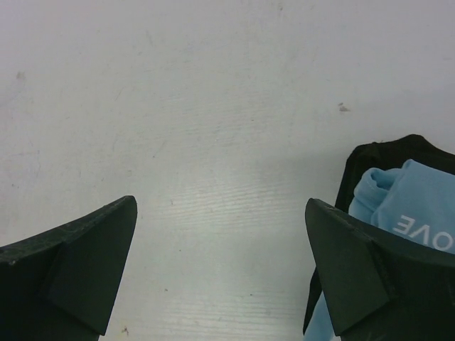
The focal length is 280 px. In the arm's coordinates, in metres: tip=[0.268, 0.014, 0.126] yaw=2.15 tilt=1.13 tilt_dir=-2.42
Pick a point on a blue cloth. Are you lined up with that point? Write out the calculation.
Blue cloth: pixel (408, 200)
Going straight down, the gripper lands at: (259, 219)
Error right in the image ≈ 0.107 m
Error up in the image ≈ 0.006 m
Image right, in the arm's axes = (cos(yaw), sin(yaw)) = (cos(2.15), sin(2.15)) = (-0.547, 0.837)
Image up, in the arm's axes = (-sin(yaw), cos(yaw)) = (-0.837, -0.547)
Move = error right × image right + error up × image up = 0.107 × (-0.547, 0.837) + 0.006 × (-0.837, -0.547) = (-0.064, 0.086) m
New position = tip + move = (0.268, 0.014) + (-0.064, 0.086) = (0.204, 0.100) m
Distance to move = √((-0.064)² + 0.086²) = 0.107 m
Lined up (within 0.02 m)? 0.107 ≥ 0.02, so no
